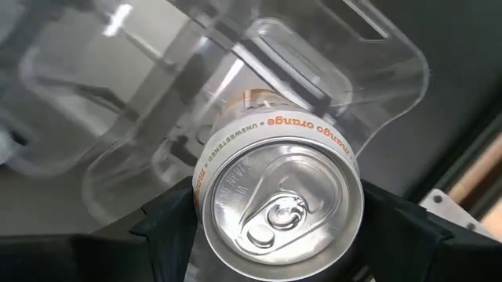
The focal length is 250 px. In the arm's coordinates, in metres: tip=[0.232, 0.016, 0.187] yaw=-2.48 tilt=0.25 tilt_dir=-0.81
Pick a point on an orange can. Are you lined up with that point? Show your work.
Orange can: at (276, 192)
Where the gripper would land: (276, 184)
Gap right in the image ≈ -0.001 m
Gap up in the image ≈ 0.005 m, after correcting for the viewing angle (in raw pixels, the point is below the landing spot)
Image right, in the arm's axes = (cos(yaw), sin(yaw)) = (cos(-2.48), sin(-2.48)) = (-0.789, -0.614)
Image up, in the arm's axes = (-sin(yaw), cos(yaw)) = (0.614, -0.789)
Move = gap right · image right + gap up · image up = -0.001 · (-0.789, -0.614) + 0.005 · (0.614, -0.789) = (0.004, -0.003) m
New position = tip + move = (0.232, 0.016) + (0.004, -0.003) = (0.236, 0.013) m
Distance to move = √(0.004² + (-0.003)²) = 0.005 m
Lined up (within 0.02 m)? 0.005 < 0.02, so yes
